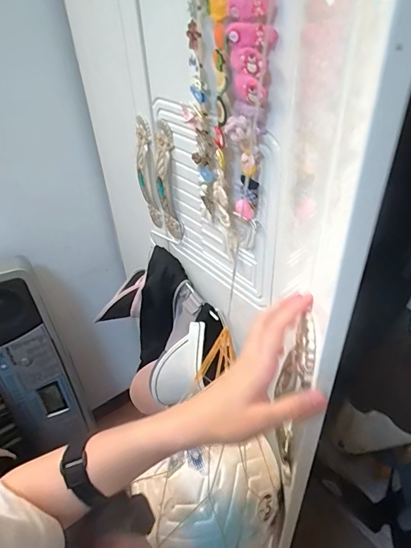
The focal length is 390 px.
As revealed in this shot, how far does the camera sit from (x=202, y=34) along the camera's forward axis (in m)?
0.567

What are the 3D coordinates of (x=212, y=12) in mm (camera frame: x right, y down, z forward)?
(9, -359, 529)

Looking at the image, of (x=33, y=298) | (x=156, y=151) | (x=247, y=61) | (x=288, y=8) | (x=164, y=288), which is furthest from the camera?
(x=33, y=298)

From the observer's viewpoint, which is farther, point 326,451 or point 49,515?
point 326,451

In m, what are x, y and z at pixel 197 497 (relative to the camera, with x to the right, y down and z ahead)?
(-0.010, 0.270, 0.467)

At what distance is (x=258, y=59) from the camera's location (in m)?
0.497

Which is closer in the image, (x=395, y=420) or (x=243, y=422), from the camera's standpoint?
(x=243, y=422)

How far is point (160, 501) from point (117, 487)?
14.2cm

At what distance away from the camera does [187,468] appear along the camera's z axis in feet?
1.577

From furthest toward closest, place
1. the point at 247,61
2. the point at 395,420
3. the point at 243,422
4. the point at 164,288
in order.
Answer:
the point at 164,288 → the point at 395,420 → the point at 247,61 → the point at 243,422

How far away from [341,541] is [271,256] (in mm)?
973

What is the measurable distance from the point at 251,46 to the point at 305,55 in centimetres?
7.0

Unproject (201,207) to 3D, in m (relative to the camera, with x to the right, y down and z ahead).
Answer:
(-0.009, -0.138, 0.801)

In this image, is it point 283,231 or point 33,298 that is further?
point 33,298

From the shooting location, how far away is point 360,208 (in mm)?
218

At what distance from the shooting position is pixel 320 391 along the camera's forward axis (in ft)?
1.041

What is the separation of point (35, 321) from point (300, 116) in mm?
986

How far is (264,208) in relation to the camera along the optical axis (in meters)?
0.652

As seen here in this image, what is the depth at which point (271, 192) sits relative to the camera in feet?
2.073

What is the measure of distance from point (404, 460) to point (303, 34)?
0.861 meters

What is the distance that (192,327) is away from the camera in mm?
886

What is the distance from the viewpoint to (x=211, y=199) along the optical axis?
73.7cm

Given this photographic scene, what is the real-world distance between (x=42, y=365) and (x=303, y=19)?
1.135m
